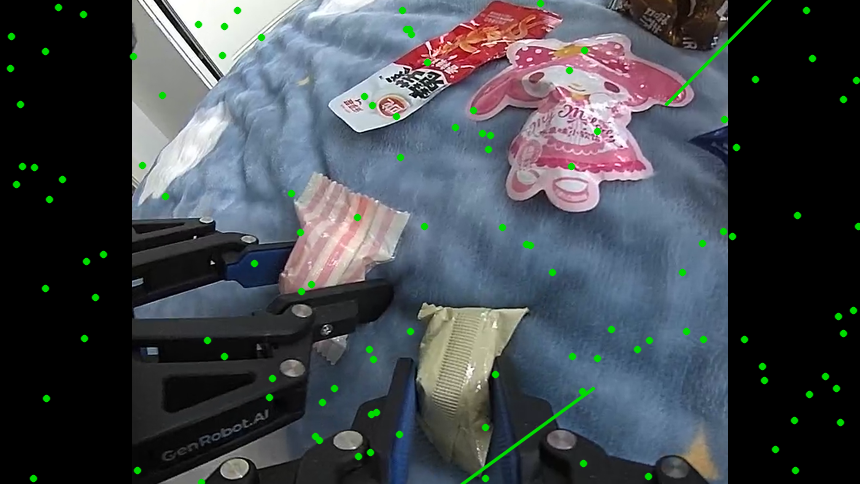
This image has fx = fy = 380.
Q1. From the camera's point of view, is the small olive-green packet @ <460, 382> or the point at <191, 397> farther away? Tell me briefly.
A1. I'd go with the small olive-green packet @ <460, 382>.

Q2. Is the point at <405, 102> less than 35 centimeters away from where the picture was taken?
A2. yes

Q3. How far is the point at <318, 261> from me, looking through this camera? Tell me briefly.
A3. 14 centimeters from the camera.

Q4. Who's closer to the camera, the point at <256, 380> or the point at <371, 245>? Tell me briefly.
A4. That would be the point at <256, 380>.

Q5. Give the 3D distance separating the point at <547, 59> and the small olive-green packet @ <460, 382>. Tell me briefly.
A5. Best guess: 16 centimeters.

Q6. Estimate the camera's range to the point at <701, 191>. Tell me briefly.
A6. Roughly 11 centimeters.

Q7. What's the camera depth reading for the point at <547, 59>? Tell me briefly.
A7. Maybe 17 centimeters.

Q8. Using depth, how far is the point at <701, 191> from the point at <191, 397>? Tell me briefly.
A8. I'd say 17 centimeters.

